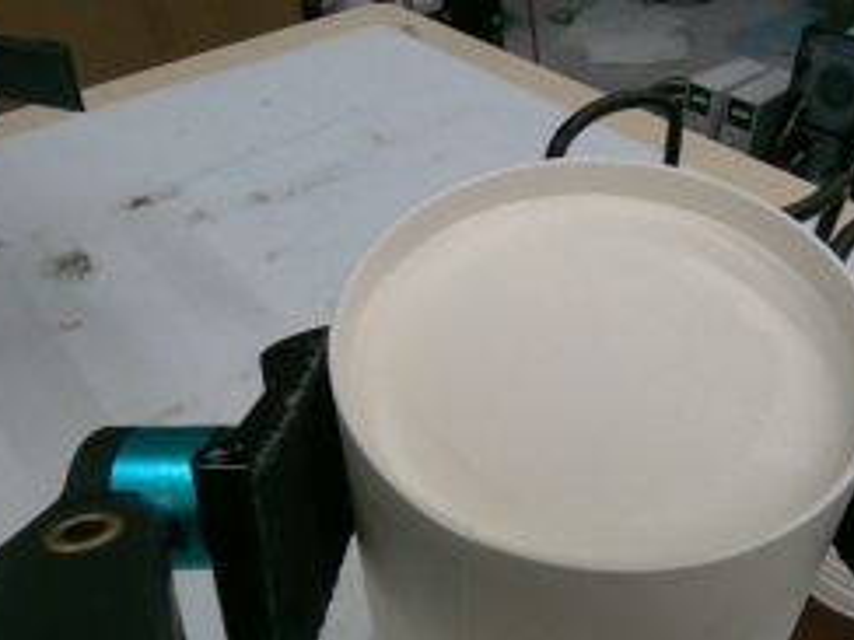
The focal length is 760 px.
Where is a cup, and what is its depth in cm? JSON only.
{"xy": [603, 508], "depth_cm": 7.7}
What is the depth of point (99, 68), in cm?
164.6
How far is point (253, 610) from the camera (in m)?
0.080
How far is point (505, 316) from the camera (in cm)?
9.2
